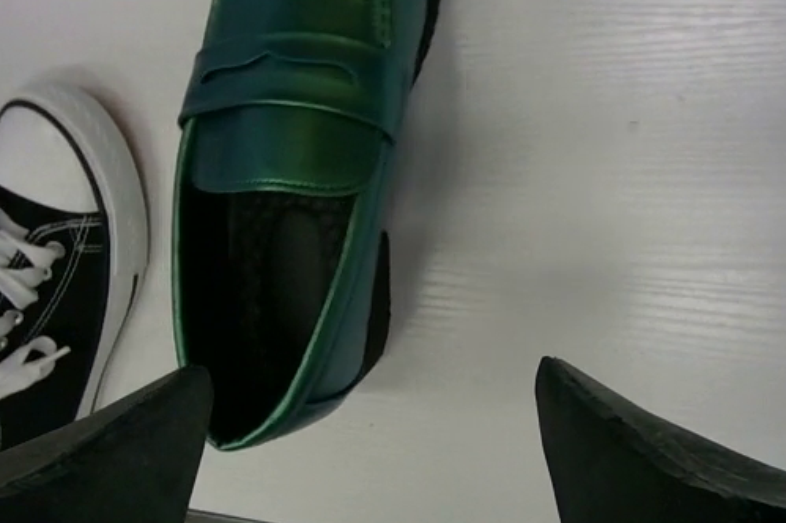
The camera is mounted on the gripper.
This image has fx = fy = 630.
Q: A robot reported the glossy dark green loafer near column 325, row 0 as the more distant object compared with the sneaker near column 52, row 244. Was that report accurate?
A: No.
Q: Which side of the glossy dark green loafer near column 325, row 0, left or right from the camera's view, is farther from the sneaker near column 52, row 244 for a hand to reach in?
A: Right.
Q: In a horizontally flipped copy of this photo, which side would the sneaker near column 52, row 244 be on compared with the glossy dark green loafer near column 325, row 0, right or left?
A: Right.
